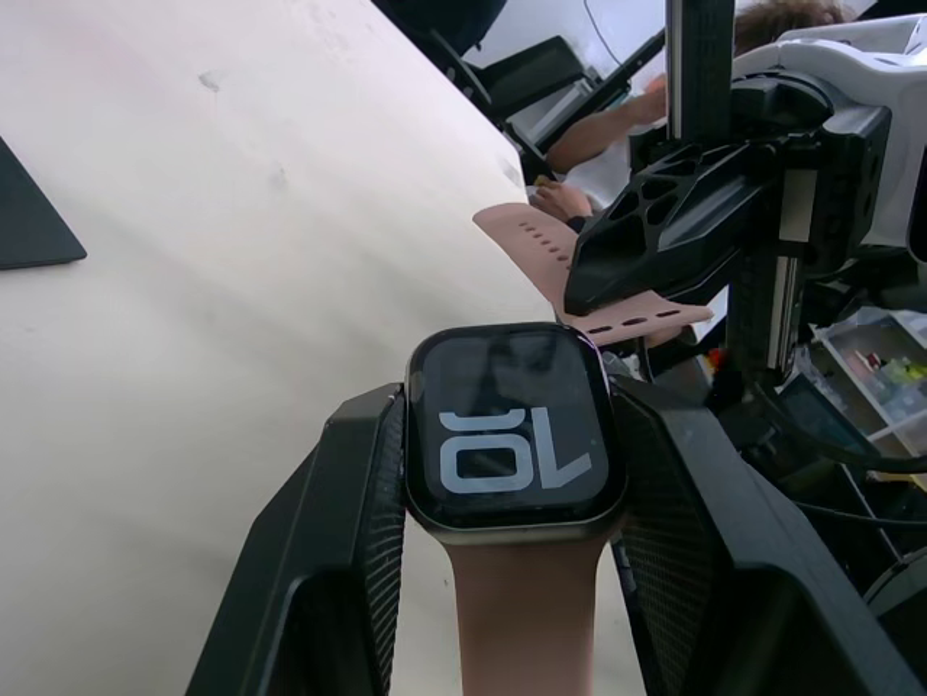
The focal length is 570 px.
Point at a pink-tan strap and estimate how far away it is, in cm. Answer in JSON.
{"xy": [526, 598], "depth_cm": 8.8}
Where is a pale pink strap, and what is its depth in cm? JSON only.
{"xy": [536, 239], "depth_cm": 14.5}
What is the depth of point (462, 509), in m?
0.08
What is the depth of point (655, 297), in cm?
11.8
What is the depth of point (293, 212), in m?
0.24
